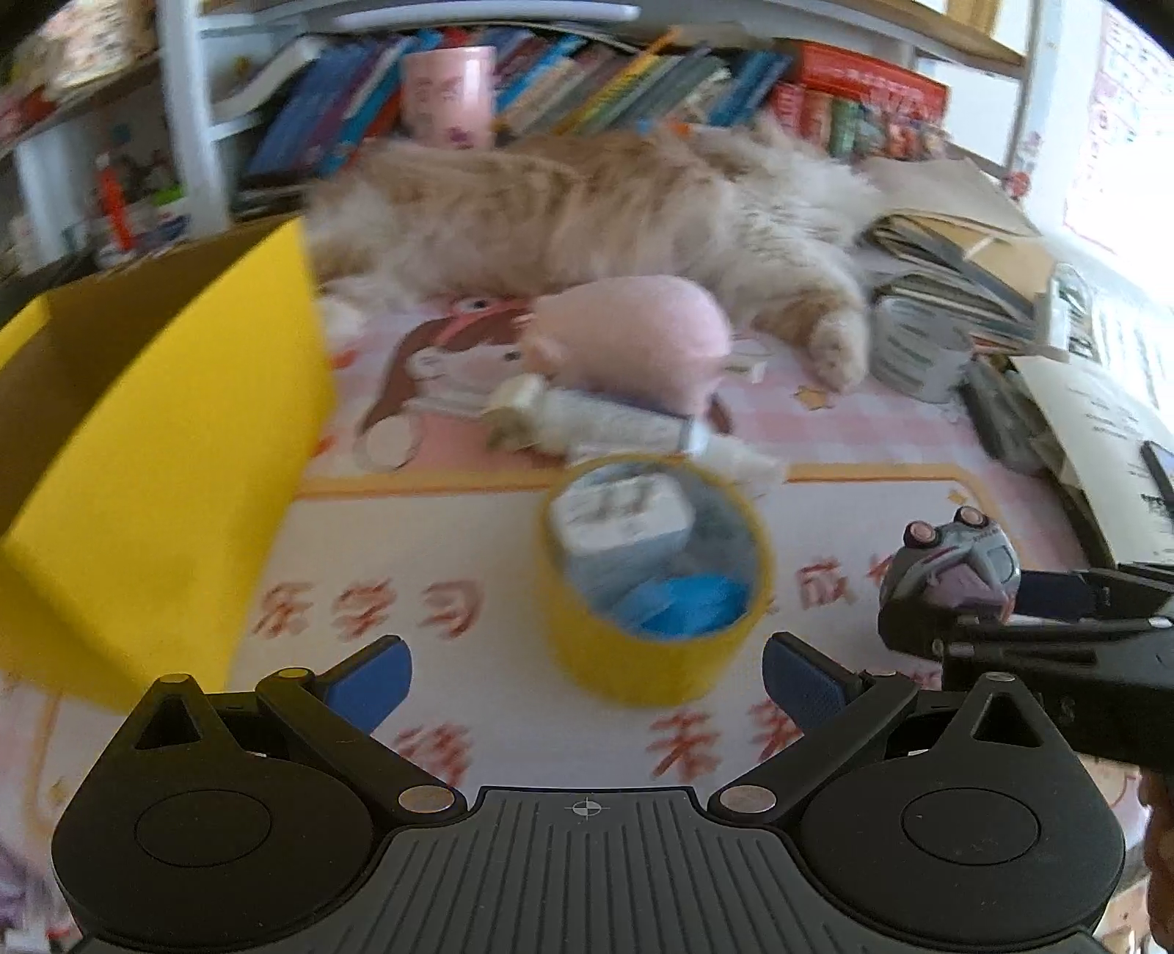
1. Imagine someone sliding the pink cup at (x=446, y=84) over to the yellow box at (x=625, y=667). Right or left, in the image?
right
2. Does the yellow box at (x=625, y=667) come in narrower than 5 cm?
No
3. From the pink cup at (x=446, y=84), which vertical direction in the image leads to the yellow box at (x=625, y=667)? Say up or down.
down
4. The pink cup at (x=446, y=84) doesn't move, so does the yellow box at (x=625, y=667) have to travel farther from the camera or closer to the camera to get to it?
farther
